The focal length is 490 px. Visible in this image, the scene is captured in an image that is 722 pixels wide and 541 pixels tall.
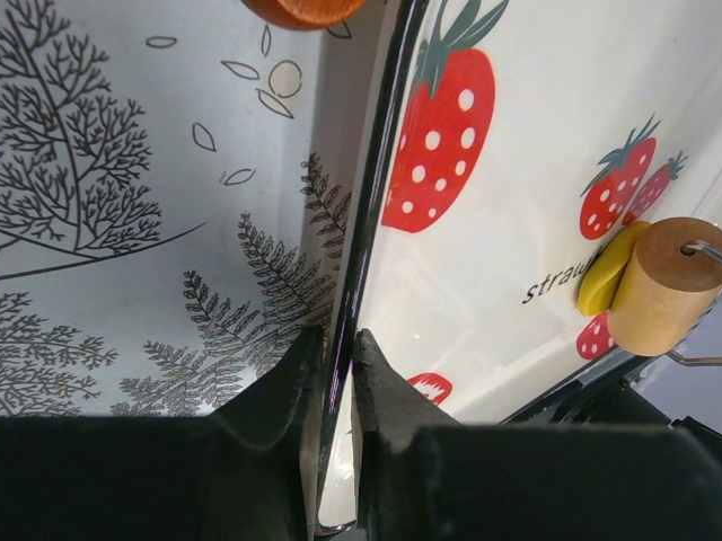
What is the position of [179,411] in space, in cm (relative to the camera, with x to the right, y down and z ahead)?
(-5.1, 4.0, 13.3)

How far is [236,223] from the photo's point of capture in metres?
0.106

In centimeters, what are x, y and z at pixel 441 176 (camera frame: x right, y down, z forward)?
(2.3, -2.7, 13.9)

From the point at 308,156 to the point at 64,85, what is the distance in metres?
0.049

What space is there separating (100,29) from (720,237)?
27.0 cm

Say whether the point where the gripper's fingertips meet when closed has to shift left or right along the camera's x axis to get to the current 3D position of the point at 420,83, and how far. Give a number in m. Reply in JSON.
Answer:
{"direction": "right", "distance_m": 0.022}

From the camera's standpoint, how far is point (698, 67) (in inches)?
7.75

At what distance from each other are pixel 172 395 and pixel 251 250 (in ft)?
0.155

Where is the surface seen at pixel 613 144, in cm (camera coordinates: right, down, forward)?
(9.7, -4.9, 19.1)

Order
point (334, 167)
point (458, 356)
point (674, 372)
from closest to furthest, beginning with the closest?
1. point (334, 167)
2. point (458, 356)
3. point (674, 372)

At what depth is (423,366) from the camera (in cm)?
21.0

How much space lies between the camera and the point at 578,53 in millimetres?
143

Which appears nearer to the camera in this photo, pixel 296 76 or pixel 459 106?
pixel 296 76

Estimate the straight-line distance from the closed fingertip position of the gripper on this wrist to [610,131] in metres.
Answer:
0.129

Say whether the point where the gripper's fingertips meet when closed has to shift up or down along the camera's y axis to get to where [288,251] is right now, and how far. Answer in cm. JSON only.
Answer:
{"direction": "up", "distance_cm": 2.5}

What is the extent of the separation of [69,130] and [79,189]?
1.1cm

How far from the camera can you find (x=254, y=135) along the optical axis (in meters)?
0.096

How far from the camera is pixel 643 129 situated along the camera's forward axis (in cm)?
19.9

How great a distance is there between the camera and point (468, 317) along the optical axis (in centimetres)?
20.8

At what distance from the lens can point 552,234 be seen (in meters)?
0.208

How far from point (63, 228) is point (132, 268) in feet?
0.054

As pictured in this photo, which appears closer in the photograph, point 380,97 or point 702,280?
point 380,97

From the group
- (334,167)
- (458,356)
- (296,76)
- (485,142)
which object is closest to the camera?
(296,76)

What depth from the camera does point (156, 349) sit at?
0.375ft

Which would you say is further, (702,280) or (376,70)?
(702,280)

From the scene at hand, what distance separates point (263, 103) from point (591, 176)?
5.97 inches

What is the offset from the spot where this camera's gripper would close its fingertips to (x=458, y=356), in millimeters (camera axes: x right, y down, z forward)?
(54, 20, 78)
